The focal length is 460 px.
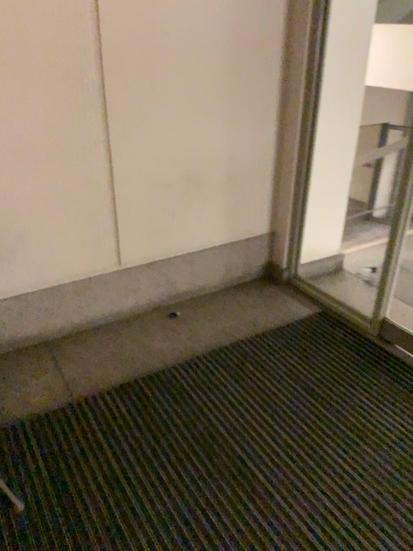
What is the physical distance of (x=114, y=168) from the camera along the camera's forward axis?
2098 millimetres

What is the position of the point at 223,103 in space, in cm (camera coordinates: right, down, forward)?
(9, -81, 226)

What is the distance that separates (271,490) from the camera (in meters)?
1.55

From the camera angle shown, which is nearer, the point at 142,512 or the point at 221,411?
the point at 142,512

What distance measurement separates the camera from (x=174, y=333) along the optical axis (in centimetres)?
234

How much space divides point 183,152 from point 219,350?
0.98 meters

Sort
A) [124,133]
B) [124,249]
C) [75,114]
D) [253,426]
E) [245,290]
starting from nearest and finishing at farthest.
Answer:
[253,426], [75,114], [124,133], [124,249], [245,290]

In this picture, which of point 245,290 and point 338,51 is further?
point 245,290

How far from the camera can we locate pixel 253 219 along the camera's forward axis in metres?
2.67

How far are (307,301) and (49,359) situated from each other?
1412mm

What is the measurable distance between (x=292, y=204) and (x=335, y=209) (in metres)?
0.37

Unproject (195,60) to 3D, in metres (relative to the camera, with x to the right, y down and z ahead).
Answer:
(-0.04, -0.95, 2.10)

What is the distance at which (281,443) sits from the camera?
1.72 meters

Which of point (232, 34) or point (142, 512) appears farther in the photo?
point (232, 34)

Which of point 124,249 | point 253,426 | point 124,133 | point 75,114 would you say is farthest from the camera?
point 124,249

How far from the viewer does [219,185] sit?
2.45m

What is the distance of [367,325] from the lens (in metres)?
2.34

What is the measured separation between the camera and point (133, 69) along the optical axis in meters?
1.96

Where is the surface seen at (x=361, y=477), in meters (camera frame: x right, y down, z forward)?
(0.54, 0.72, 1.59)

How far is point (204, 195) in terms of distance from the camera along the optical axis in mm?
2432

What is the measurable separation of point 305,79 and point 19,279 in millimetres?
1707

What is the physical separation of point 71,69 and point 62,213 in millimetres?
599

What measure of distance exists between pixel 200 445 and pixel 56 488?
514mm
